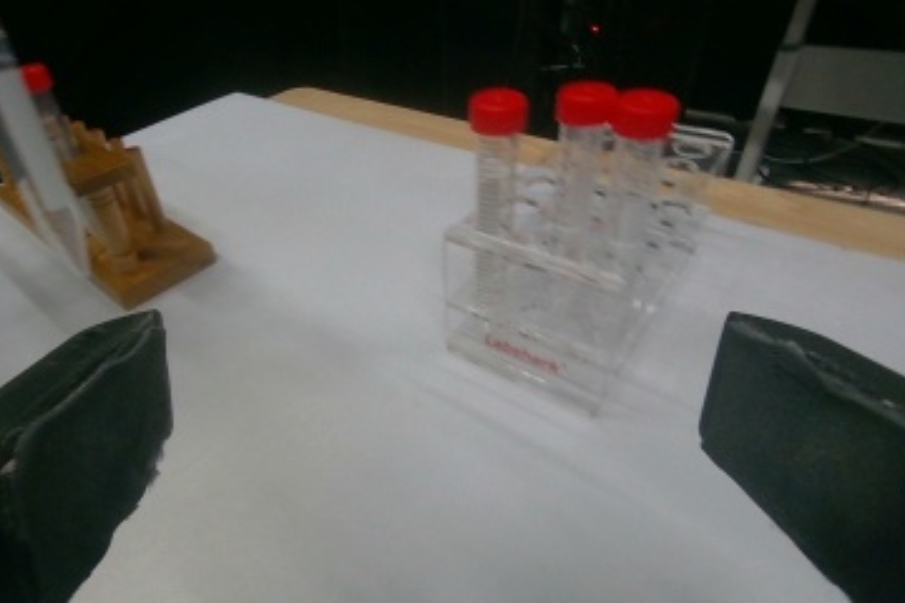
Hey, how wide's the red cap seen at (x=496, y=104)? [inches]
0.8
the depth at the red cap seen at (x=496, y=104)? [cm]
20.1
